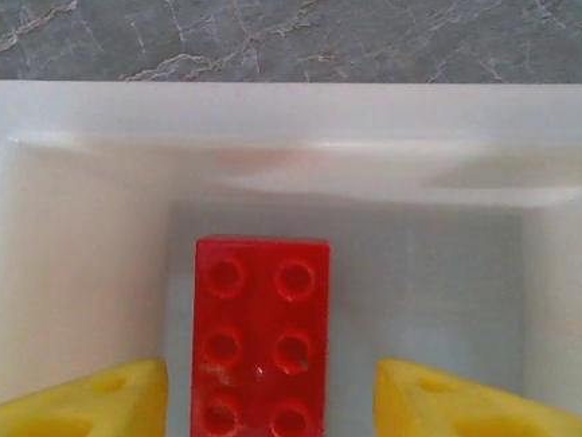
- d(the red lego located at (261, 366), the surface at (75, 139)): 5.8 cm
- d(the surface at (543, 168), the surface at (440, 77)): 7.7 cm
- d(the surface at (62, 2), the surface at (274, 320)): 13.5 cm
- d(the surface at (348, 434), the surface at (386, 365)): 6.6 cm
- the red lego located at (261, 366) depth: 10.9 cm
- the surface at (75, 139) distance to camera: 8.0 cm
